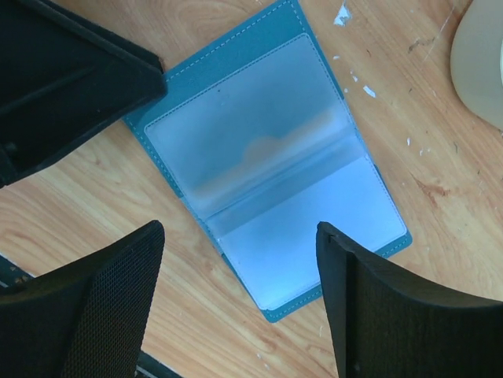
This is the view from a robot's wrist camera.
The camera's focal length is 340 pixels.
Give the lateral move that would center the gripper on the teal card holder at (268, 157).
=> Right: 14 millimeters
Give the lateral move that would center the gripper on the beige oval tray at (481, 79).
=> Right: 112 millimeters
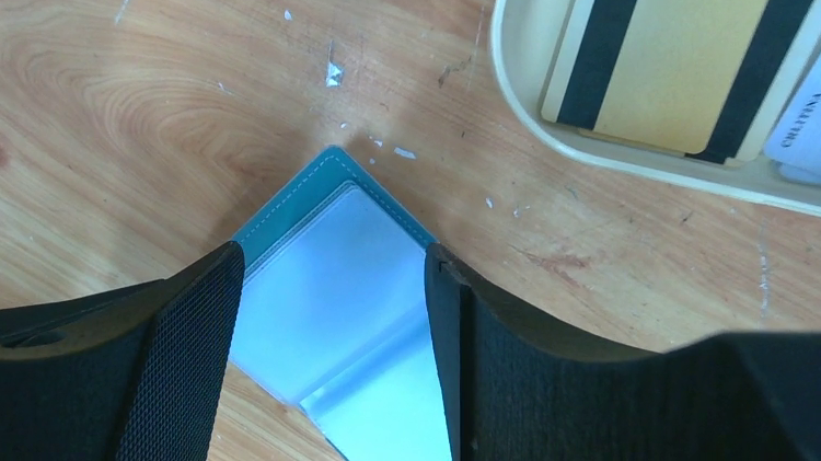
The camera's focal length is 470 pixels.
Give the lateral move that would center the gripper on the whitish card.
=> Right: 148 millimeters
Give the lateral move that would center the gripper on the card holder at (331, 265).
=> Left: 2 millimeters
